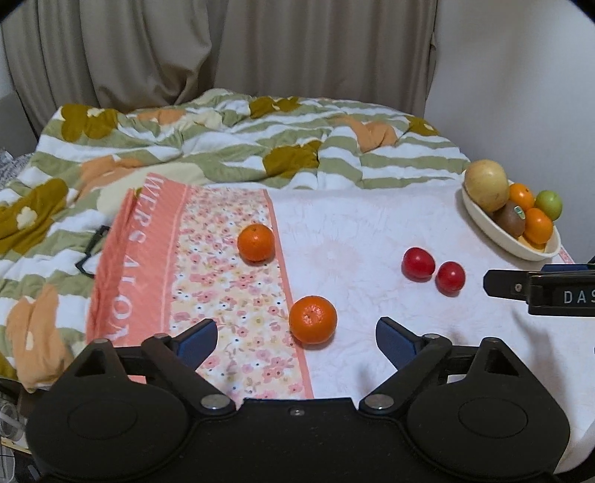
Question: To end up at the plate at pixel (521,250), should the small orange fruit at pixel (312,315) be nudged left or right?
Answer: right

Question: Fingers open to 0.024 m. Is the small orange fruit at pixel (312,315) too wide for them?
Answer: Yep.

